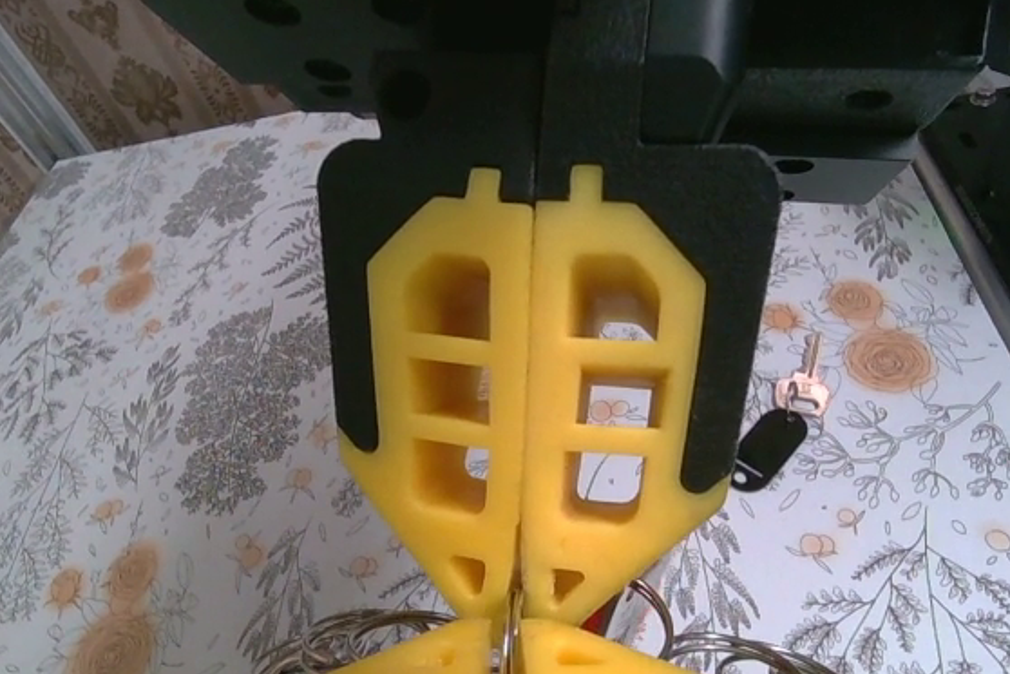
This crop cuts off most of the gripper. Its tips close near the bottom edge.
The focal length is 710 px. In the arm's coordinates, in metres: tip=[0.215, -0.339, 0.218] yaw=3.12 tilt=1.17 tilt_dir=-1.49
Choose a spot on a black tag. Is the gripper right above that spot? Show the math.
Black tag: pixel (777, 435)
Where the gripper would land: (504, 650)
Error right in the picture ≈ 0.084 m
Error up in the picture ≈ 0.161 m
Picture right, in the arm's axes = (cos(yaw), sin(yaw)) = (cos(3.12), sin(3.12)) = (-1.000, 0.022)
Picture up, in the arm's axes = (-sin(yaw), cos(yaw)) = (-0.022, -1.000)
Move = error right × picture right + error up × picture up = 0.084 × (-1.000, 0.022) + 0.161 × (-0.022, -1.000) = (-0.088, -0.159) m
Target = tip + move = (0.215, -0.339) + (-0.088, -0.159) = (0.127, -0.498) m
Length of the move = √((-0.088)² + (-0.159)²) = 0.182 m
Lined up (within 0.02 m)? 0.182 ≥ 0.02, so no
